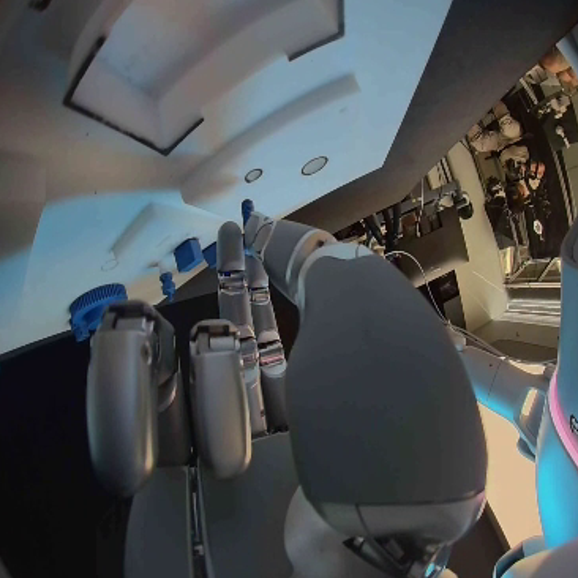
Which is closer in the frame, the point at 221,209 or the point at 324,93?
the point at 324,93

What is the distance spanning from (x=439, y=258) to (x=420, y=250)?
0.149 metres

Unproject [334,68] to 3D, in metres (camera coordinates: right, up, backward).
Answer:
(0.019, 0.083, -0.078)

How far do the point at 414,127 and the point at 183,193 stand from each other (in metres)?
0.216

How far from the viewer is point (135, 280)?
19.1cm

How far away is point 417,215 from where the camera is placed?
4.186ft

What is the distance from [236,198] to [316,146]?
0.210 ft

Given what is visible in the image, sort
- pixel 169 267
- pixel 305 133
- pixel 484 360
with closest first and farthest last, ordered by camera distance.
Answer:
pixel 305 133 < pixel 169 267 < pixel 484 360

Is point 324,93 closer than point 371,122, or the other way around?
point 324,93

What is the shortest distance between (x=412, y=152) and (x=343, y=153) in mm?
158

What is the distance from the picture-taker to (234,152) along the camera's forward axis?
0.104 metres

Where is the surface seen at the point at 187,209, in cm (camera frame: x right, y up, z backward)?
(-6.9, 4.4, -13.2)

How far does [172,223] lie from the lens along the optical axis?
5.38 inches

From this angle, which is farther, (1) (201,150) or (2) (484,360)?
(2) (484,360)

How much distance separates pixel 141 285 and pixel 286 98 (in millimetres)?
221

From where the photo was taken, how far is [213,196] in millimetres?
132

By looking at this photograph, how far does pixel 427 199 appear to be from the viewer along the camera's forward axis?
1.198 m

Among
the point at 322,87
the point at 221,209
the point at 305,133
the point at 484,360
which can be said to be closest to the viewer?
the point at 322,87

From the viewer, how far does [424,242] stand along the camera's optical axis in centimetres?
128.4

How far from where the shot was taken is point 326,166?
0.168 meters

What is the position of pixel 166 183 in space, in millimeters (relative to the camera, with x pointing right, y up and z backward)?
(-68, 47, -103)

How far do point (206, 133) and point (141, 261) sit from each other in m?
0.123

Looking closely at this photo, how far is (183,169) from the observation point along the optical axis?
0.332 feet
